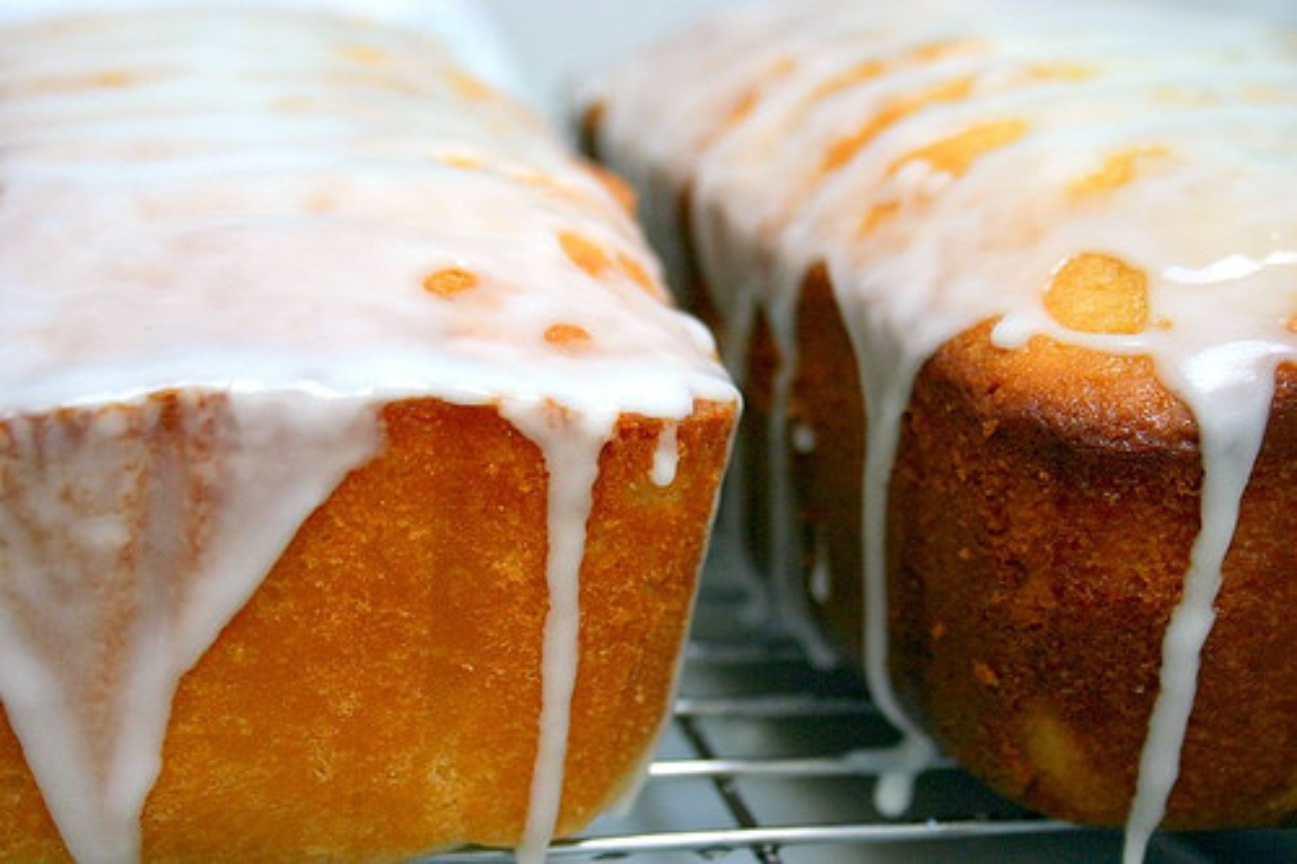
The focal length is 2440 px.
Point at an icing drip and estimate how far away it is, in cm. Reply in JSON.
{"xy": [1197, 613], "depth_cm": 32.0}
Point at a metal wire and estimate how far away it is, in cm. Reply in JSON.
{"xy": [727, 774], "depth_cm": 36.1}
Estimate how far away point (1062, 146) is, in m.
0.36
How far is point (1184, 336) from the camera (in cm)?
31.7
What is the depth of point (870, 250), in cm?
36.5
